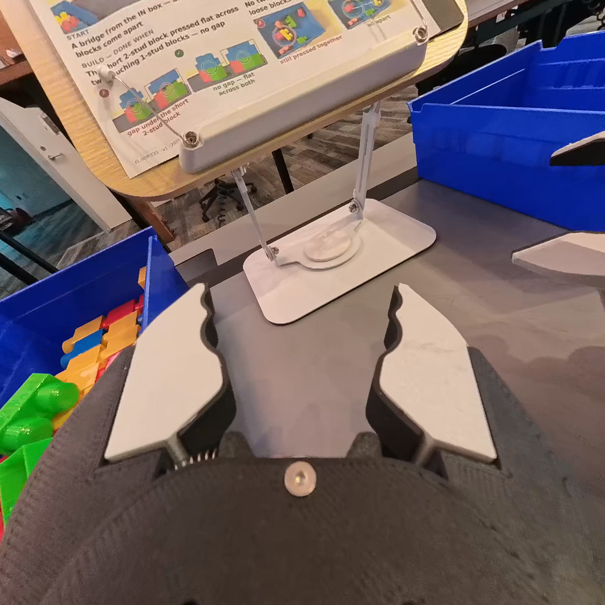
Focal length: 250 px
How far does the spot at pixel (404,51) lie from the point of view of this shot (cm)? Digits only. 19.0
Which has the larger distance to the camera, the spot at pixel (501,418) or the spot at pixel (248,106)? spot at pixel (248,106)
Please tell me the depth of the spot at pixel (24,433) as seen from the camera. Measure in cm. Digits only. 20.6
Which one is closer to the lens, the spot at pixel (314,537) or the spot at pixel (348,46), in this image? spot at pixel (314,537)
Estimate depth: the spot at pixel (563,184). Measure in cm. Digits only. 23.0
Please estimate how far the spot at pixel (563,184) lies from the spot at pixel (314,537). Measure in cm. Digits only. 33.4
